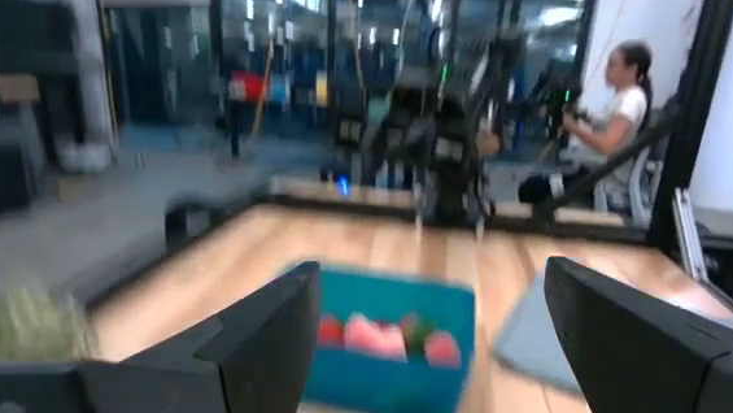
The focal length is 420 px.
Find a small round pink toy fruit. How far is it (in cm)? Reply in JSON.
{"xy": [443, 351], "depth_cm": 37.0}
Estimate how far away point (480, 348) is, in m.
0.42
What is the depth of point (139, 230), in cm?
271.3
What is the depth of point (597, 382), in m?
0.08
